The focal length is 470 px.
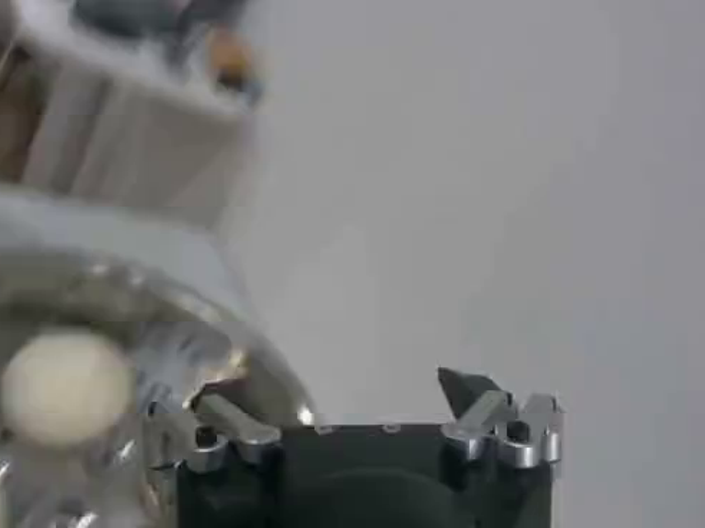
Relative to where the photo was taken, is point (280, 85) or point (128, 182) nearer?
point (280, 85)

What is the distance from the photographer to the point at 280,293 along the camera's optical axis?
27.52 inches

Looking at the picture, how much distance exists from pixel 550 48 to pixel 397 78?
0.19 metres

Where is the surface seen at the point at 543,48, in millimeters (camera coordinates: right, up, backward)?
(184, 209, -465)

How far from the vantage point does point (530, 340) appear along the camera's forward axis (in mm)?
437

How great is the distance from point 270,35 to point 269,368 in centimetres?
66.2

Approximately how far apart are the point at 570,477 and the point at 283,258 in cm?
45.9

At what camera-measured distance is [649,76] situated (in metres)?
0.39

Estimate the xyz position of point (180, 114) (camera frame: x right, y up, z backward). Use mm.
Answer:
(-328, 284, -870)

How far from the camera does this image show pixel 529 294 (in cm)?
44.4

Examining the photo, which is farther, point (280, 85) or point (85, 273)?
point (280, 85)

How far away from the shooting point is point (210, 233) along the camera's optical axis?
0.86 m

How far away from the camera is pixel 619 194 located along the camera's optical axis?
0.40 metres

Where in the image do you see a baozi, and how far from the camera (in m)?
(66, 385), 0.250 m

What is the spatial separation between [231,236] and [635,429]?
64.1cm

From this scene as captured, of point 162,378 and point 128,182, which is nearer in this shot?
point 162,378

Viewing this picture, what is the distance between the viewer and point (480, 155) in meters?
0.50

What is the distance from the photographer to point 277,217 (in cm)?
72.7
